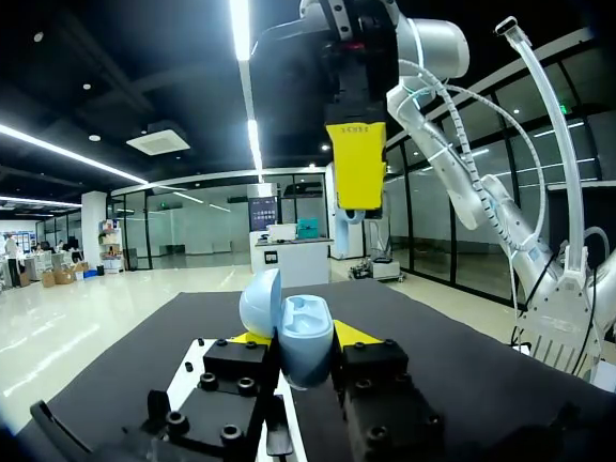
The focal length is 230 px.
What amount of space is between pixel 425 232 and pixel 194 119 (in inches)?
160.76

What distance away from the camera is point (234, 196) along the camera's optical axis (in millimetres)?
4983

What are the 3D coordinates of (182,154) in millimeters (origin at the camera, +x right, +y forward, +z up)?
(-2621, 3994, 1611)

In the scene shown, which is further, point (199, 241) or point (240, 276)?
point (199, 241)

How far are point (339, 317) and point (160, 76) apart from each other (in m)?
3.080

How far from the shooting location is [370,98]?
0.090m

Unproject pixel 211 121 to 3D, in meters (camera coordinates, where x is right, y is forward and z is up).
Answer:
(-1.576, 3.119, 1.790)

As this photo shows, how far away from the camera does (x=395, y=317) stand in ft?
1.374

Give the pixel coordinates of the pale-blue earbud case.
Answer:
(307, 336)

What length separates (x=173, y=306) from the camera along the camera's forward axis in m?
0.536

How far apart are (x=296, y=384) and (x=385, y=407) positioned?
0.181ft

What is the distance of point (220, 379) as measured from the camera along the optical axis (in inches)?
2.54

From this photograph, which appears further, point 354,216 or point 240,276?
point 240,276

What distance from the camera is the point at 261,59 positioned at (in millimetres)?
1991

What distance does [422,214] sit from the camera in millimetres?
3281

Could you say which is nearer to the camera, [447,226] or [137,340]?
[137,340]

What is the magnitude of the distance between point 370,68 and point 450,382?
1.049 ft

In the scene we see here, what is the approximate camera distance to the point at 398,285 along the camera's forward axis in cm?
293.0
